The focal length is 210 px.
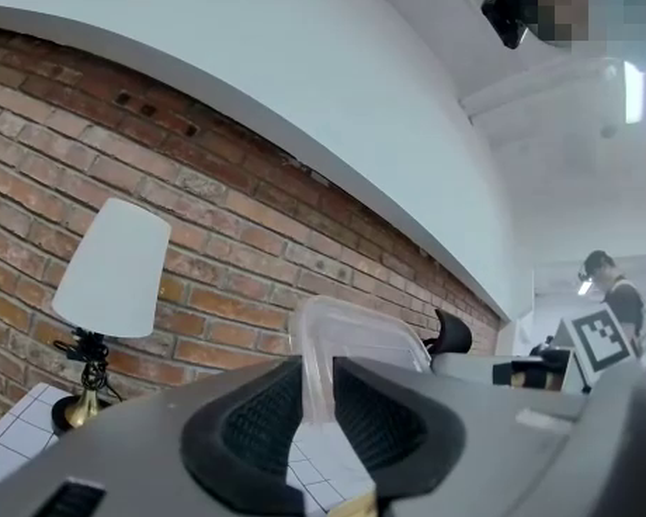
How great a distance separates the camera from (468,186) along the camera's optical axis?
3.495 feet

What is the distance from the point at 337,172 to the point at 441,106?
1.048 metres

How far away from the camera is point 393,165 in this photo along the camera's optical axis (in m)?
0.613

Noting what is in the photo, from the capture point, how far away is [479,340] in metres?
1.503

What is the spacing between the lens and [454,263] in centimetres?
91.0

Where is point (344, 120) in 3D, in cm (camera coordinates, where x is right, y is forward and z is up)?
(6.1, 50.0, 36.5)

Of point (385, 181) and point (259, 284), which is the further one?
point (385, 181)

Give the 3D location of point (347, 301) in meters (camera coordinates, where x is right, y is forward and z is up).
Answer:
(0.077, 0.653, -0.134)

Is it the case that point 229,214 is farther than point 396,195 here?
No

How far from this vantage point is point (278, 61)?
388 mm

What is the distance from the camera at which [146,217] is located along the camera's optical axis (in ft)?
0.773

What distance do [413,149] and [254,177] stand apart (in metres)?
0.584

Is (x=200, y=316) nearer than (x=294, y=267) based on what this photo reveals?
Yes

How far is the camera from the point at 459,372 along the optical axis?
0.155 m

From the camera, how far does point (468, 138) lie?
1253 millimetres

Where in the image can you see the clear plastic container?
(354, 328)

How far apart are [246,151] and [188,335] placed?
46.0 cm

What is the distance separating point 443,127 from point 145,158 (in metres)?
1.283
